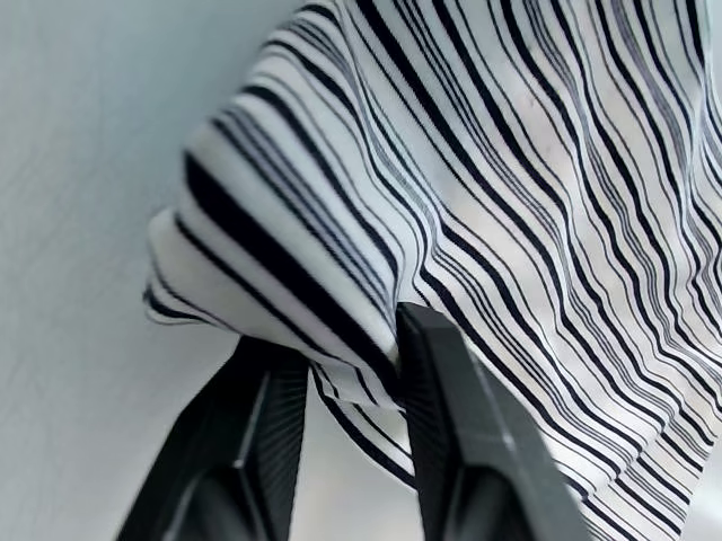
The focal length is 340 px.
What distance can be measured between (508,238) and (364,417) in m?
0.075

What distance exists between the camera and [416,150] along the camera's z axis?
0.321ft

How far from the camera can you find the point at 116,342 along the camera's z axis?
0.087m

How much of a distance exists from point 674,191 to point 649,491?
148mm

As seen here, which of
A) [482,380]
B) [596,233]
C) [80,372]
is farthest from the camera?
[596,233]

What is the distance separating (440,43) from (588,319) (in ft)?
0.399

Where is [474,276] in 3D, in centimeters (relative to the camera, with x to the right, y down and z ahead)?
(3.9, -0.5, 11.5)

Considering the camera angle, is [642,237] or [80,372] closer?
[80,372]

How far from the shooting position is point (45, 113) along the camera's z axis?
0.075 m

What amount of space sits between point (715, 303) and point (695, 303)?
1.2cm

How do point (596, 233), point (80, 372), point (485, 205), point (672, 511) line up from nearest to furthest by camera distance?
point (80, 372) → point (485, 205) → point (596, 233) → point (672, 511)

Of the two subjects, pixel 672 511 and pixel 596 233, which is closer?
pixel 596 233

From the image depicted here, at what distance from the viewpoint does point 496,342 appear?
0.124m

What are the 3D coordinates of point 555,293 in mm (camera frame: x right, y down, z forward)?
(76, 1, 132)

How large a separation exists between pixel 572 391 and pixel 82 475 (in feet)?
0.573

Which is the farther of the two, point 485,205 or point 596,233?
point 596,233

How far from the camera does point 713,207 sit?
0.502 feet

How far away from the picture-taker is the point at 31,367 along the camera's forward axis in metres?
0.083

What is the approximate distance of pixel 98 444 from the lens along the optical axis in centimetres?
9.2

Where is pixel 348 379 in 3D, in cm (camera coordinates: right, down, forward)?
(-0.2, 1.9, 7.4)

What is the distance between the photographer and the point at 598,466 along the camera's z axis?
6.08 inches

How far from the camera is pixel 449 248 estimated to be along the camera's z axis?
0.362ft
